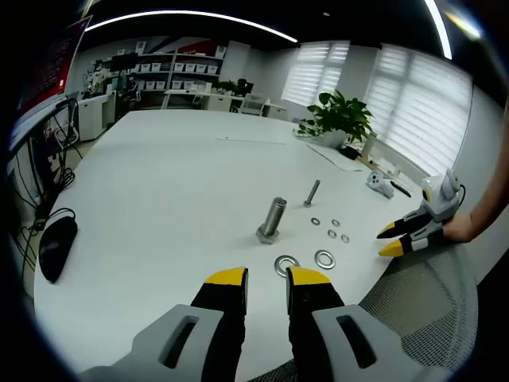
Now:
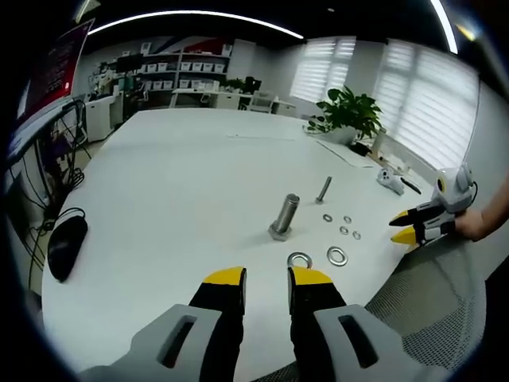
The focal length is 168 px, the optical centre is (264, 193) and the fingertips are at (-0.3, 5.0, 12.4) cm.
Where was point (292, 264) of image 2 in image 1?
[280, 267]
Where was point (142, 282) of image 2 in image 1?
[134, 285]
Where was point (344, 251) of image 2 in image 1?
[332, 255]
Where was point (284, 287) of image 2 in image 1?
[281, 288]
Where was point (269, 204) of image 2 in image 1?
[257, 208]
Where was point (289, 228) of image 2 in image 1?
[277, 232]
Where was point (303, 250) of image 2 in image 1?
[290, 253]
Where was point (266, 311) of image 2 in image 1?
[262, 312]
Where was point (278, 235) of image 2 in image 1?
[266, 239]
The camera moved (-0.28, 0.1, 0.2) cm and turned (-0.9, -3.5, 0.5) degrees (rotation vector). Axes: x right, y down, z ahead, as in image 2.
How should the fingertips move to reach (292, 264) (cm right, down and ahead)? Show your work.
In image 1: (280, 267)
Lens distortion: small
Corrected for the turn = (280, 267) rotated by (0.9, 3.5, -0.5) degrees = (291, 264)
Parallax in x = 291 - 292 = -1 px, too small to triangulate
Depth: about 20.7 cm
Right of the camera: about 3.8 cm
Down from the camera: about 9.3 cm
Offset = (right, down, depth) - fingertips = (3.8, 9.3, 20.7) - (-0.3, 5.0, 12.4) = (4.1, 4.3, 8.3) cm
Between the fingers? no
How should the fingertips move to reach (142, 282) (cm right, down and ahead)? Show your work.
In image 1: (134, 285)
Lens distortion: too large to triangulate
Depth: about 13.1 cm
Right of the camera: about -13.5 cm
Down from the camera: about 9.9 cm
Offset = (right, down, depth) - fingertips = (-13.5, 9.9, 13.1) - (-0.3, 5.0, 12.4) = (-13.2, 4.9, 0.7) cm
Between the fingers? no
